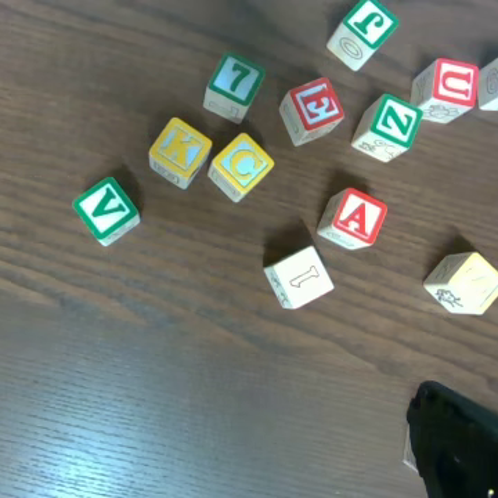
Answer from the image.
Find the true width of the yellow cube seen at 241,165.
0.037 meters
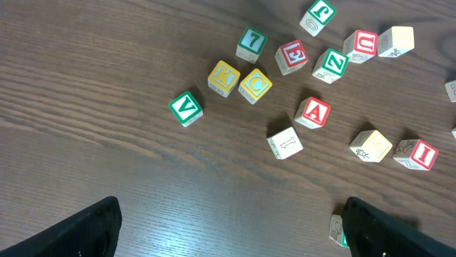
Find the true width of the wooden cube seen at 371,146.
0.040 meters
